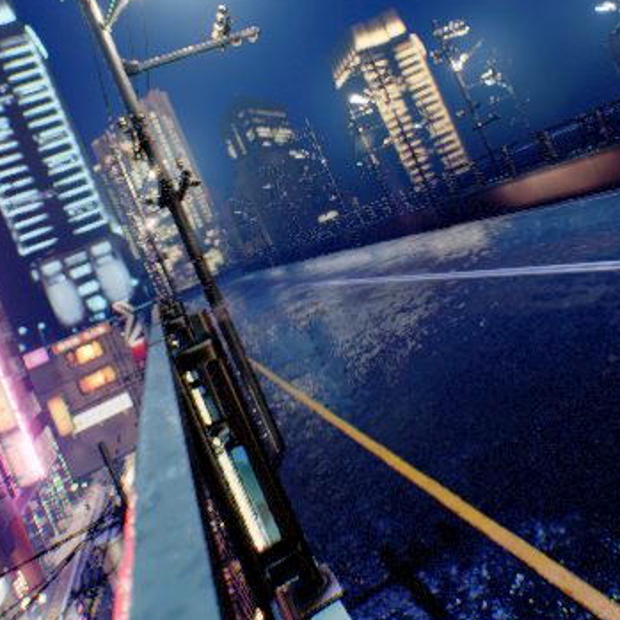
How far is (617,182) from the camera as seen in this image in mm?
17958

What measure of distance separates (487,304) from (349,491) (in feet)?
19.8

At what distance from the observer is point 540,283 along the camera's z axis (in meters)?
11.2

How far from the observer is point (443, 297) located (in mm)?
13668

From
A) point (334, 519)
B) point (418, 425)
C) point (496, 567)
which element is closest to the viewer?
point (496, 567)

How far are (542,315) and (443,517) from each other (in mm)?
5047

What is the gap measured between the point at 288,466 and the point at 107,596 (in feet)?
97.0

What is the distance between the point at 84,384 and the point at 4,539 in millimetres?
31237

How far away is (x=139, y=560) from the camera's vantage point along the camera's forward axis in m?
0.49

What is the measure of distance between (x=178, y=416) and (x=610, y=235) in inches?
532

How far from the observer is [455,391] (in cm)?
793

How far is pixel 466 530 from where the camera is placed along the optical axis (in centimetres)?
507

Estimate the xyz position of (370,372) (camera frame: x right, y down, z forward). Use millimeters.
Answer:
(1066, 1017, 10456)

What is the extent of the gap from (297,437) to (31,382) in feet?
153

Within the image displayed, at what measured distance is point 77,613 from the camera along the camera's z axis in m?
32.3

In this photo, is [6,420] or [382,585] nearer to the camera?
[382,585]

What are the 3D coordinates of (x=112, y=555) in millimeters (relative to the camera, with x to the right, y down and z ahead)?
(-5318, 6392, 16549)

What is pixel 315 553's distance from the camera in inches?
226

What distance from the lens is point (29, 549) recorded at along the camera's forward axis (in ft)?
118

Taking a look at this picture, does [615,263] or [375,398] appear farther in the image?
[615,263]

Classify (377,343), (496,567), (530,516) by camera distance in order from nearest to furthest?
(496,567)
(530,516)
(377,343)

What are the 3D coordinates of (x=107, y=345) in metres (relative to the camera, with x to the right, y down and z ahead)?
(-21.07, 3.25, 60.18)

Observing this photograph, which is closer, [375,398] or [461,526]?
[461,526]
